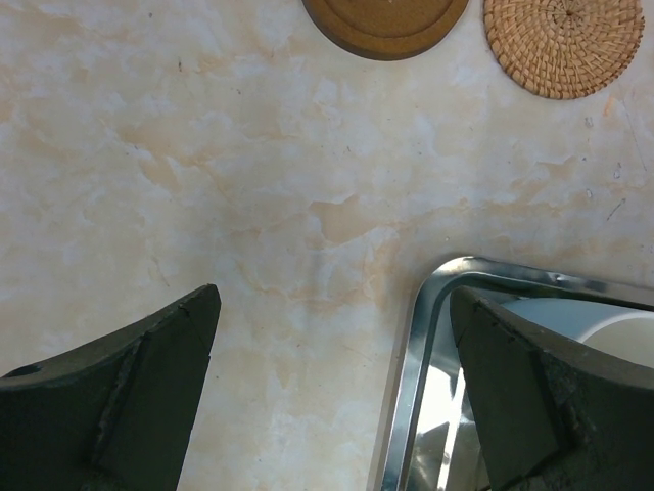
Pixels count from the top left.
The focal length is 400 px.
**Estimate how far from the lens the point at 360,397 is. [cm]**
25.0 cm.

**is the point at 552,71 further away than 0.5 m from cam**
No.

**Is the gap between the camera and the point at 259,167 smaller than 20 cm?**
No.

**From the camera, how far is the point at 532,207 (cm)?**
25.8 cm.

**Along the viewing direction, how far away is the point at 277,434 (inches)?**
9.7 in.

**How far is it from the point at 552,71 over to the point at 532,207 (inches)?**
3.5 in.

